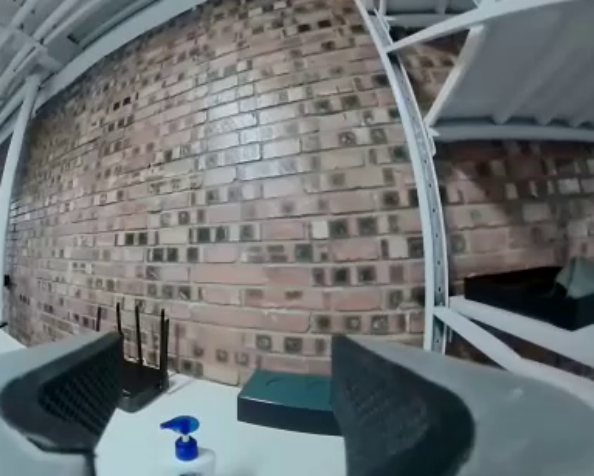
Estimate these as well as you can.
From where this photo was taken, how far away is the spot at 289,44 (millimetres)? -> Close to 684 millimetres.
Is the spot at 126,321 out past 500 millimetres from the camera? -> Yes
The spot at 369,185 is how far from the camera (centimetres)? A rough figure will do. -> Around 62 centimetres.
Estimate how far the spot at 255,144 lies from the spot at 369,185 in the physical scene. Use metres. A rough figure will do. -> That's roughly 0.35 metres.
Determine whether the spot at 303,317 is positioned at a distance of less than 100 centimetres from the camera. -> Yes
